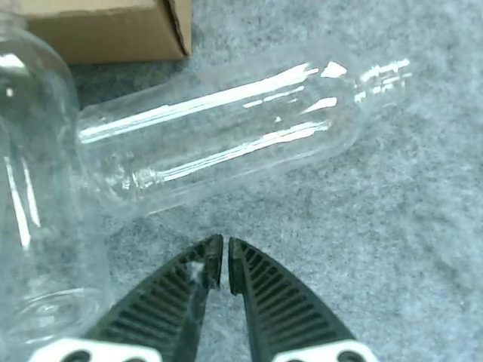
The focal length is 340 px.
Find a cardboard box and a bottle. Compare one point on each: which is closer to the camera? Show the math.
Cardboard box: pixel (87, 30), depth: about 11.8 cm
Bottle: pixel (158, 147), depth: about 14.3 cm
Depths: 11.8 < 14.3
Answer: cardboard box
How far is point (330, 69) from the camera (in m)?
0.14
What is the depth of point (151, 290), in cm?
9.6
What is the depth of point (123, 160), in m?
0.14
